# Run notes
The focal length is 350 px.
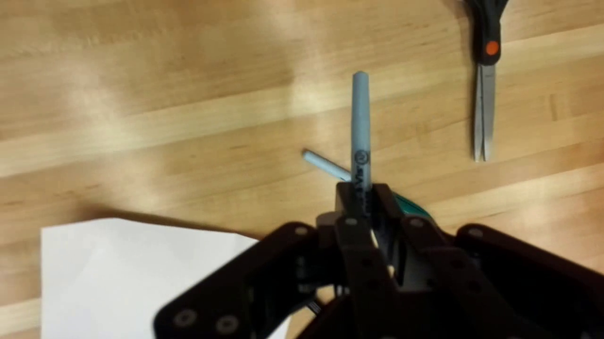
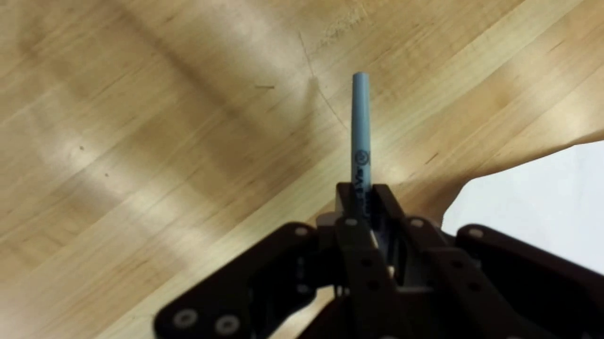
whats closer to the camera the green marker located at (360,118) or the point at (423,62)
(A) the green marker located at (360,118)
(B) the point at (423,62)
A
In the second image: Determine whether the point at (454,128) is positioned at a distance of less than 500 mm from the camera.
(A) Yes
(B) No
A
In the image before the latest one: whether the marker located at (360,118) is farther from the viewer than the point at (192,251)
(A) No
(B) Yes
A
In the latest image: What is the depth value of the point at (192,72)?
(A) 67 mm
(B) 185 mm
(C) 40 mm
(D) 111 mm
B
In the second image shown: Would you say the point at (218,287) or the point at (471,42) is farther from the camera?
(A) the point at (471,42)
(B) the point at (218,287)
A
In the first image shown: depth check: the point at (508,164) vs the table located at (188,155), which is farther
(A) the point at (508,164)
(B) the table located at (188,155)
A
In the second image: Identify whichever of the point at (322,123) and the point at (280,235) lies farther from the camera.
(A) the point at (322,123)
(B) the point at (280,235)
A
